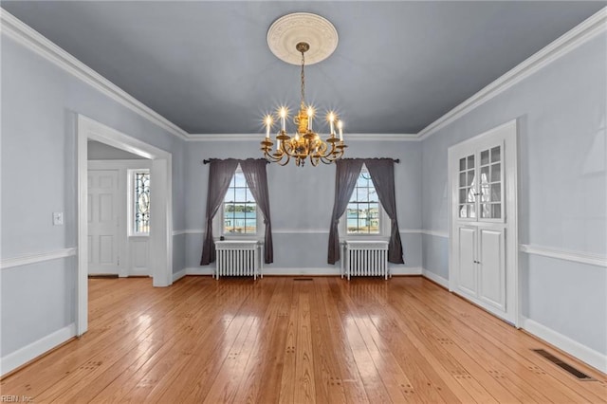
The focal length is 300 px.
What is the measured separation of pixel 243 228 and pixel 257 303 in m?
2.15

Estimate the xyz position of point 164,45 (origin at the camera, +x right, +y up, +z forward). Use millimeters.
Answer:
(-1259, 1422, 2719)

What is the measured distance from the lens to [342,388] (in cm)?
220

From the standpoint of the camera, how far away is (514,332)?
320cm

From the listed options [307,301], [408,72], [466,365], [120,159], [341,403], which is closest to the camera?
[341,403]

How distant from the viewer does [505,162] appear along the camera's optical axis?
3.52 meters

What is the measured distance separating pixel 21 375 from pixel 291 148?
2.92 m

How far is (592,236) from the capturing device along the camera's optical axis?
2.52 metres

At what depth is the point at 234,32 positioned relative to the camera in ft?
8.32

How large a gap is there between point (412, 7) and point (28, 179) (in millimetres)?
3474

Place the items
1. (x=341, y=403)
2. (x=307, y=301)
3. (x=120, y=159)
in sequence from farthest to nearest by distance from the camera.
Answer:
(x=120, y=159) > (x=307, y=301) > (x=341, y=403)

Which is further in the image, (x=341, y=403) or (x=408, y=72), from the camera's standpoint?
(x=408, y=72)

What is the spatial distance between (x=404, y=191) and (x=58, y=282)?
5479mm

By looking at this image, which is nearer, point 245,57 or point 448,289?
point 245,57

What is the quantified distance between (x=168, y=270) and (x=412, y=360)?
4.22 m

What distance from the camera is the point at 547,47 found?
2.79 meters

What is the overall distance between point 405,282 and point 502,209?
241cm

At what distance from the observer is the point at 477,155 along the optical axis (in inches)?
162

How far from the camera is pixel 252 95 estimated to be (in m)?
3.91

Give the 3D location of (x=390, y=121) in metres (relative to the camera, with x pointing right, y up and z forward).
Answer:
(1.48, 1.37, 5.11)

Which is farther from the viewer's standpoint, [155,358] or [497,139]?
[497,139]

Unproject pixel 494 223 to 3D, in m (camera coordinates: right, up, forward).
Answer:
(2.37, -0.26, 3.72)

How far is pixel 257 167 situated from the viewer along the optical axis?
5891 millimetres
